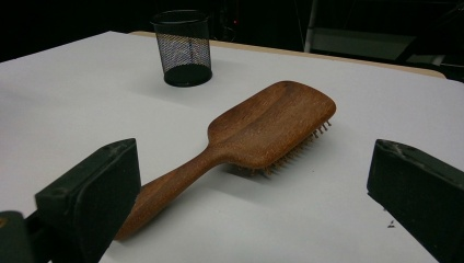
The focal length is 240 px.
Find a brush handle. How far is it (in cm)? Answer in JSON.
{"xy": [163, 189], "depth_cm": 18.4}
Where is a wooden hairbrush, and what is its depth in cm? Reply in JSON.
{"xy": [266, 125], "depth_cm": 21.9}
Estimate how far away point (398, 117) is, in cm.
30.0
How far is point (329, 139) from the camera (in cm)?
26.8
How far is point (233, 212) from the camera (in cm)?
19.7
